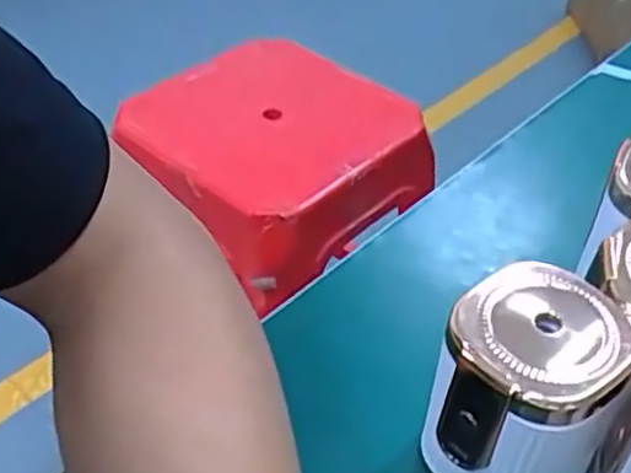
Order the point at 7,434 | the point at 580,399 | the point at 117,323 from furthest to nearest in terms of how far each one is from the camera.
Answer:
the point at 7,434
the point at 117,323
the point at 580,399

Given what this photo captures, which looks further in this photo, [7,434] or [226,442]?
[7,434]

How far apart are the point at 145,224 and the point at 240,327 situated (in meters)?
0.049

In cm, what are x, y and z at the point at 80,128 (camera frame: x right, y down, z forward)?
(-8.0, -3.7, 28.2)

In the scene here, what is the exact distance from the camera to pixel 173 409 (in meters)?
0.244

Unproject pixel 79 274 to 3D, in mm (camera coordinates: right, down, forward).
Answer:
(-77, 13, 267)

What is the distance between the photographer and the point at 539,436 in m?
0.265

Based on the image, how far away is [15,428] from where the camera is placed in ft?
3.850

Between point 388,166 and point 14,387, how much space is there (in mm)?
656

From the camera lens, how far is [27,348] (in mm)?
1180

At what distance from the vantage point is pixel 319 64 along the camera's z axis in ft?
3.308

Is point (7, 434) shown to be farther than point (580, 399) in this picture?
Yes

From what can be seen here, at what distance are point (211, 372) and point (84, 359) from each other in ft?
0.144

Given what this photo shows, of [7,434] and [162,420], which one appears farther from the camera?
[7,434]

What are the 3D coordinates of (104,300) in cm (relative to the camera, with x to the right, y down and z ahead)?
(-6.8, 2.1, 26.4)

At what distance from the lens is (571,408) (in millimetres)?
233

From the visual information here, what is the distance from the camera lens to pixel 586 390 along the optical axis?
23.4 centimetres

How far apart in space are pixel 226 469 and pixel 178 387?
33 mm

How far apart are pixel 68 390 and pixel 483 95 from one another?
5.379 ft

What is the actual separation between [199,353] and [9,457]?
1.033 m

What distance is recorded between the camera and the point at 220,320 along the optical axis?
272mm

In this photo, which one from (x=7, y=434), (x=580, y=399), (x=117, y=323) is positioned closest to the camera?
(x=580, y=399)

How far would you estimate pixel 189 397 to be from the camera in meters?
0.247
